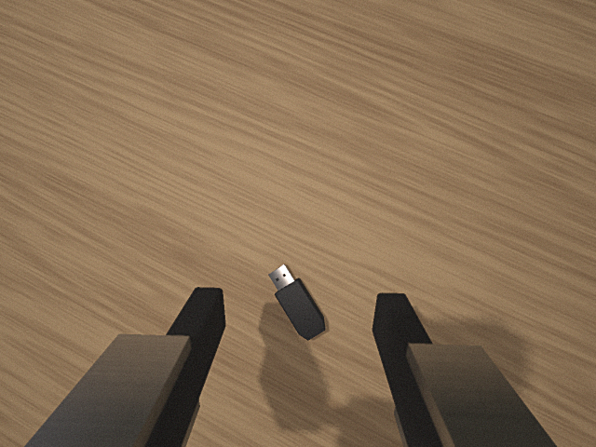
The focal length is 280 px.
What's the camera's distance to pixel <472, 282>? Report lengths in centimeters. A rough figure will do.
Somewhere near 17 cm.
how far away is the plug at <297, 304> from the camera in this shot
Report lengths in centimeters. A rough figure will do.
17 cm or so.
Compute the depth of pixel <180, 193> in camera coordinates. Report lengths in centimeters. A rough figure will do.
Estimated at 19 cm.
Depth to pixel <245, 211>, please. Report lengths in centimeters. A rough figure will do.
It's roughly 18 cm from the lens.
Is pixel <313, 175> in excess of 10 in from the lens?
no
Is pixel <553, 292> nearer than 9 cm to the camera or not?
no
